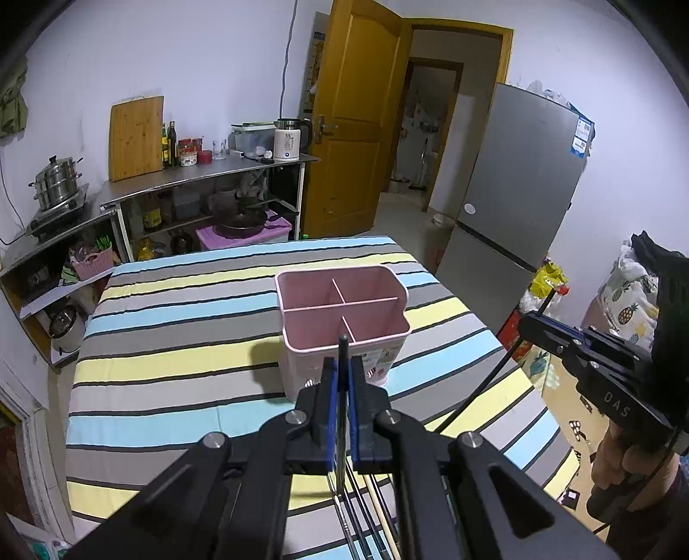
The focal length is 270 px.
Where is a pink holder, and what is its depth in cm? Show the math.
Location: (340, 310)
Edge pixels: (283, 335), (410, 326)
Size in pixels = √((410 - 283)² + (335 - 326)²) = 127 px
Actual size ≈ 15.0 cm
Distance = focal length × actual size / size in pixels = 270 × 15.0 / 127 = 31.9 cm
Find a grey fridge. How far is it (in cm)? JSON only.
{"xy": [512, 181], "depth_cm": 91.2}
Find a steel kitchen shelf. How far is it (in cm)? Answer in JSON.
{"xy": [206, 172], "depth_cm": 102.5}
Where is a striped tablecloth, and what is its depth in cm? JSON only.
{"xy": [180, 343], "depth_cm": 34.7}
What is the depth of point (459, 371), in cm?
38.5
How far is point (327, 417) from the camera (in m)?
0.076
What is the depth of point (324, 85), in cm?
118.5
